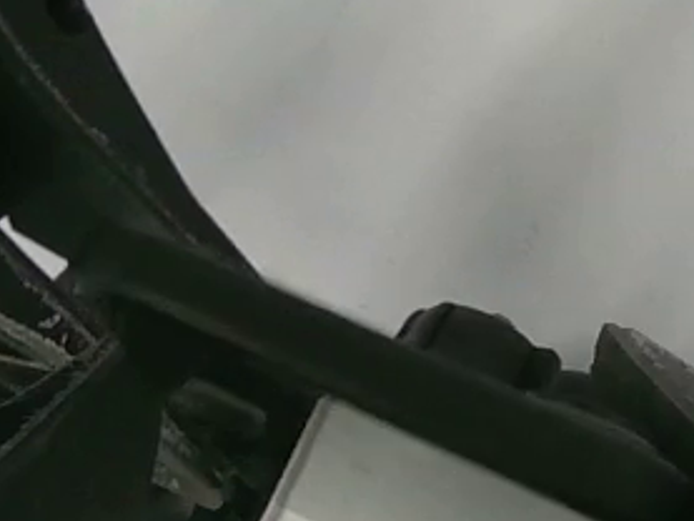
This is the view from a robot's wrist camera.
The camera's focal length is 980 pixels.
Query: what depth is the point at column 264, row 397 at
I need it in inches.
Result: 4.1 in from the camera.
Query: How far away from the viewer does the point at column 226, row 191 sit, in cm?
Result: About 43.4 cm from the camera.
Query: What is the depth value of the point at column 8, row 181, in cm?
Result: Around 19.4 cm.
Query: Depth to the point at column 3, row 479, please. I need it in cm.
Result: It's roughly 8.9 cm from the lens.
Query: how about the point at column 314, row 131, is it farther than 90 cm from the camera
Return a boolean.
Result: False
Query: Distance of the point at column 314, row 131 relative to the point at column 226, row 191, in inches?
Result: roughly 1.8 in
